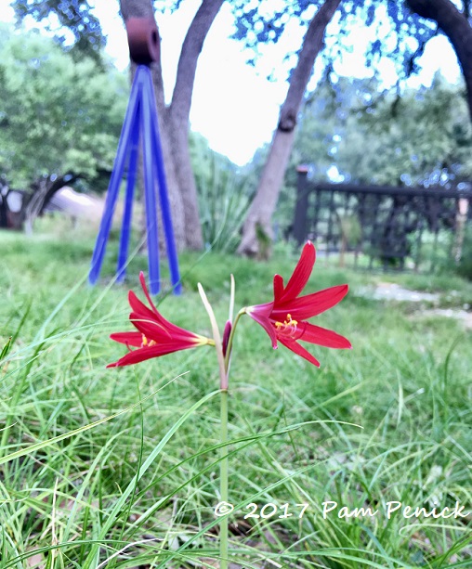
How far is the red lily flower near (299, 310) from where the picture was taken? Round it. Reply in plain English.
About 44 centimetres.

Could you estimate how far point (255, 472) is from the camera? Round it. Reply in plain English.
Its depth is about 59 centimetres.

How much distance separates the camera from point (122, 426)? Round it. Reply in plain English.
About 61 centimetres from the camera.

